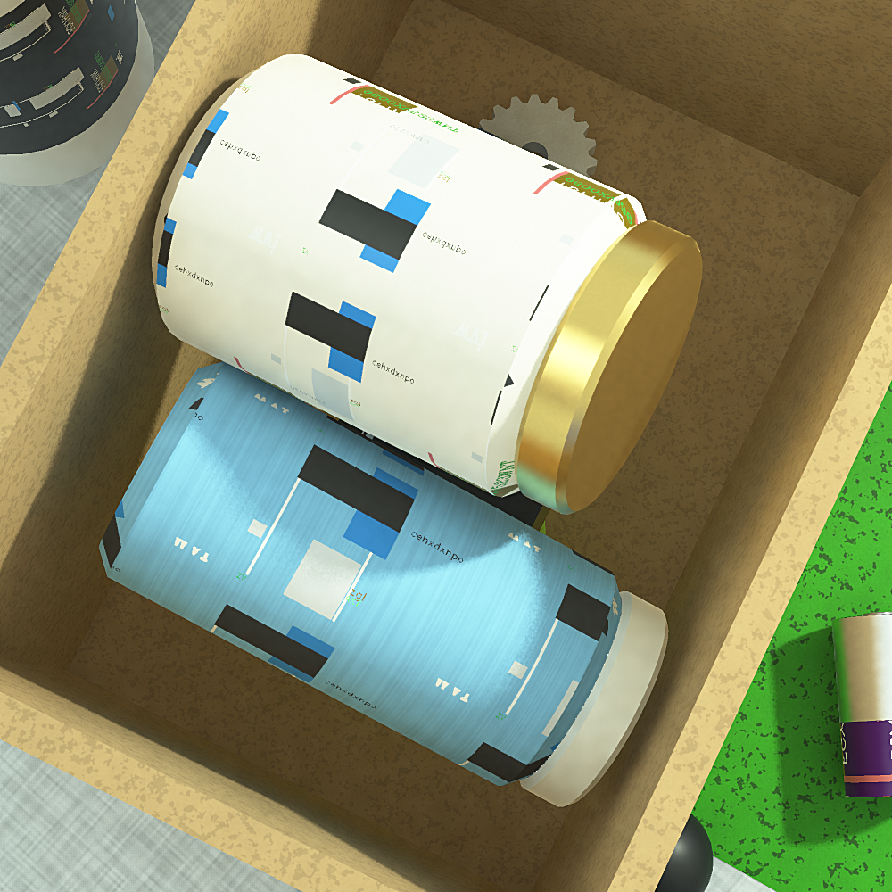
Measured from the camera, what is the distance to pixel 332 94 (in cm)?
50.7

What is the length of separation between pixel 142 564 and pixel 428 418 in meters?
0.09

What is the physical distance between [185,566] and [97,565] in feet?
0.48

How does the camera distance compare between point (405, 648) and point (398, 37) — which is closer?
point (405, 648)

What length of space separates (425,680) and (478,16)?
0.986 ft

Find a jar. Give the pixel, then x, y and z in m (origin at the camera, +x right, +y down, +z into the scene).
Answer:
(385, 587), at (-0.016, 0.037, 0.516)

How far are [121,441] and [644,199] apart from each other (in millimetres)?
224

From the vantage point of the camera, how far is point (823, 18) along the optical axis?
0.59m

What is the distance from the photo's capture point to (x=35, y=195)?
71.9 cm

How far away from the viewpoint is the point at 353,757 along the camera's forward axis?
2.252 feet

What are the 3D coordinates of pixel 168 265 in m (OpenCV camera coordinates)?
(-0.072, -0.047, 0.507)

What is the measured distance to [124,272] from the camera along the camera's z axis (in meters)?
0.52

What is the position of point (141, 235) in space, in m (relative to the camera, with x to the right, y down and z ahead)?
(-0.080, -0.055, 0.515)

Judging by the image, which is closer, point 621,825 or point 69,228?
point 621,825

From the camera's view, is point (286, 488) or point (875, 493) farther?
point (875, 493)

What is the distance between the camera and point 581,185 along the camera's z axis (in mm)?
494

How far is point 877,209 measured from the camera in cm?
62.4

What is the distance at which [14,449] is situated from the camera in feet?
1.62
